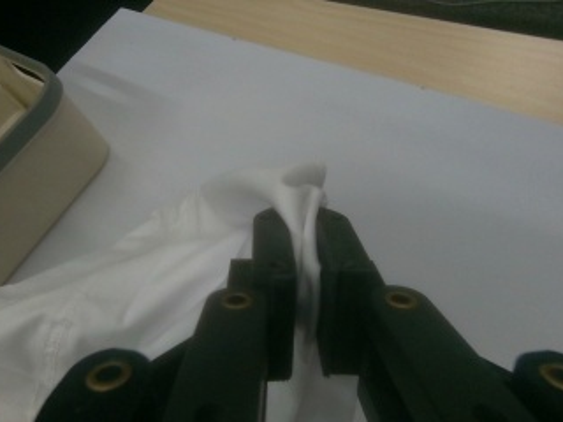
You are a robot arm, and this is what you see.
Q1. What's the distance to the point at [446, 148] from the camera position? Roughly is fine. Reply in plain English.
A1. Around 277 millimetres.

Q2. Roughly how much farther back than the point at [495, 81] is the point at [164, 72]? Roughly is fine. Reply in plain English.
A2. Approximately 80 millimetres.

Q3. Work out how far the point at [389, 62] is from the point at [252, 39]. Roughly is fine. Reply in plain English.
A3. It comes to 157 millimetres.

